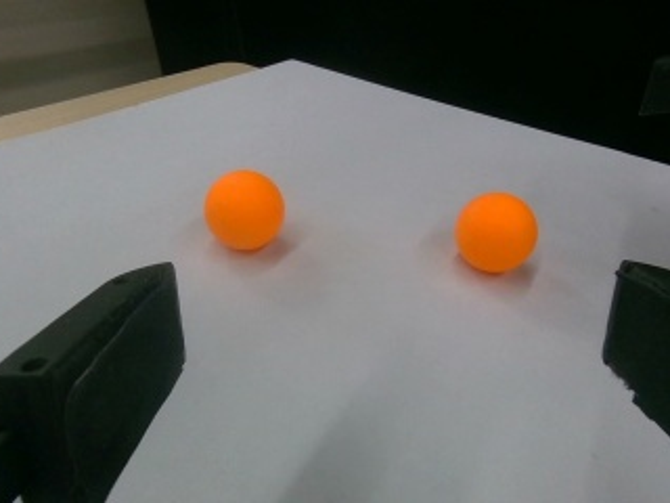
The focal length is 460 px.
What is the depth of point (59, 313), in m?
0.196
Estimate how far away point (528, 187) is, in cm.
31.4
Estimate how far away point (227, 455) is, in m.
0.152
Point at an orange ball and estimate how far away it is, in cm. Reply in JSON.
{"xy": [246, 200], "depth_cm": 21.6}
